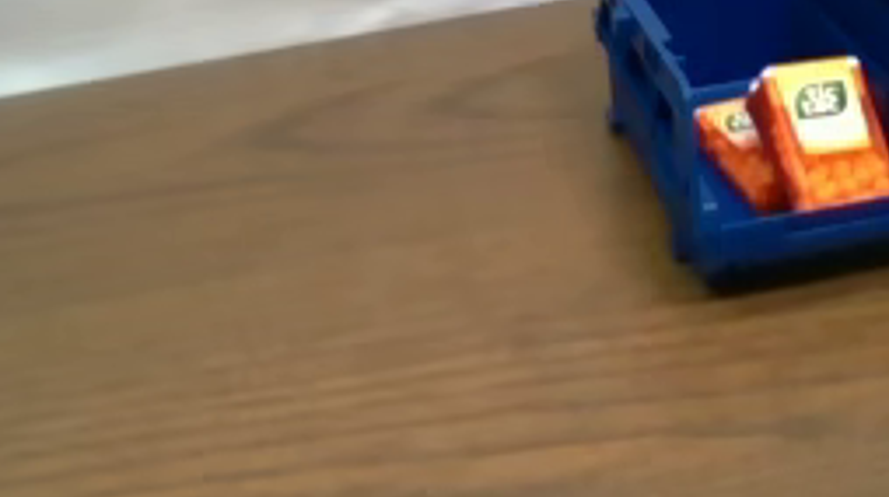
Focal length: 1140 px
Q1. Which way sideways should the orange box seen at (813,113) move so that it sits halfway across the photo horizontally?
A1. Left

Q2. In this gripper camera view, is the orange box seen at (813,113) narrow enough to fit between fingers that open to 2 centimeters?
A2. No

